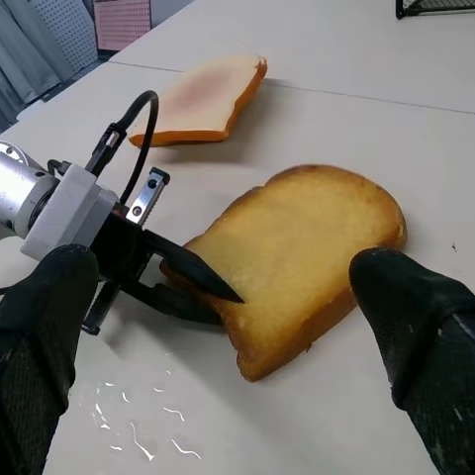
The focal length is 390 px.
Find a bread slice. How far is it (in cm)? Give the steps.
Position in the image: (284, 242)
Opposite edges: (222, 317), (375, 185)
Size in the image = sqrt((375 - 222)^2 + (317 - 185)^2) = 202 px
Actual size: about 12.9 cm
Depth = focal length * actual size / size in the image = 390 * 12.9 / 202 = 24.9 cm
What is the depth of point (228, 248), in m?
0.26
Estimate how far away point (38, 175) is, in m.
0.24
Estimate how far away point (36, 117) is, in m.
0.64
